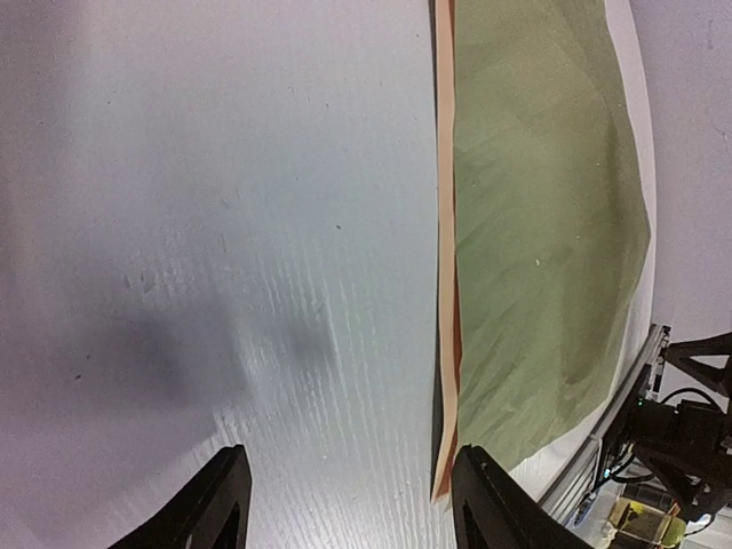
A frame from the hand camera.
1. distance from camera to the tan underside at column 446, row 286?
15.6 cm
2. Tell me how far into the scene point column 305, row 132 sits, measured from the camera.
11.1 cm
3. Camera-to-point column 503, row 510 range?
6.2 cm
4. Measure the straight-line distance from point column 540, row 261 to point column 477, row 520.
16.2 cm
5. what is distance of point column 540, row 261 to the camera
20.4 cm
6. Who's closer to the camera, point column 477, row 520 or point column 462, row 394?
point column 477, row 520
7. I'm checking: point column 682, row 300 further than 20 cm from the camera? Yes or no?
yes
